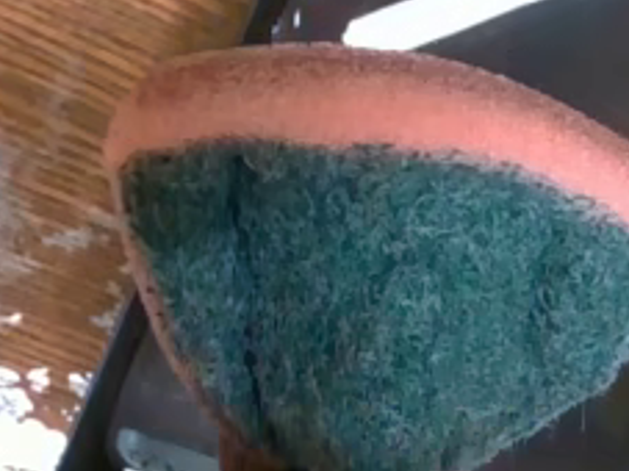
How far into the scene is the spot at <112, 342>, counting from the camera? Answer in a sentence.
The camera is 23.1 cm from the spot at <112, 342>.
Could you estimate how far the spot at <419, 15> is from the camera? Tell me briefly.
About 24.7 cm from the camera.
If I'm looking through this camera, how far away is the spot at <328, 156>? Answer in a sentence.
The depth is 7.2 cm.
